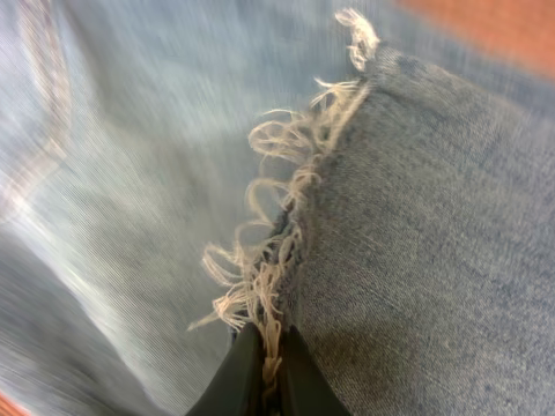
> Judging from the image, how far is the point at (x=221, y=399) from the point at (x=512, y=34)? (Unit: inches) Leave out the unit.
7
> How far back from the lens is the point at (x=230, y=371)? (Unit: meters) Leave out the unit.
0.07
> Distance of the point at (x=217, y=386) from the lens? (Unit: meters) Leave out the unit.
0.06
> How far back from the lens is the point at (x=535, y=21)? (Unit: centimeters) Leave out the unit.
15
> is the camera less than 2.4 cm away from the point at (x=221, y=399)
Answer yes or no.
No
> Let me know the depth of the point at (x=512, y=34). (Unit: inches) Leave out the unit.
6
